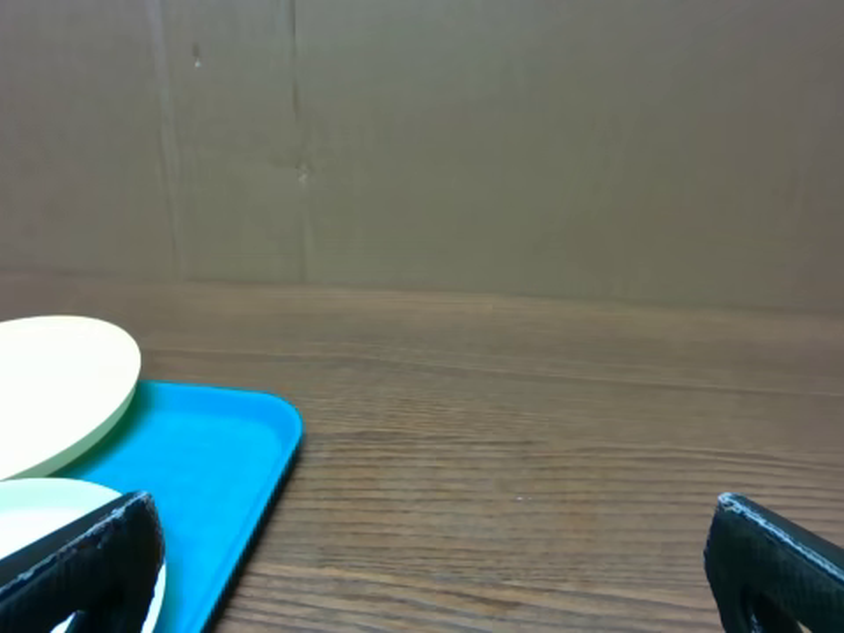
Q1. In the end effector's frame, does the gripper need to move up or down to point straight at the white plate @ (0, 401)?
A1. Down.

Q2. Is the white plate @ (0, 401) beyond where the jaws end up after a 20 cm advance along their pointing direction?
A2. Yes.

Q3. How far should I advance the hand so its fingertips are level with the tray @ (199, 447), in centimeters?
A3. Roughly 23.3 cm.

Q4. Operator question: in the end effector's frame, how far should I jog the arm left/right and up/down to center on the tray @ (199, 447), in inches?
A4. Left by 6.1 in and down by 6.5 in.

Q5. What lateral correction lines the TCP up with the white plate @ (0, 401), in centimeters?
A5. Left by 30.8 cm.

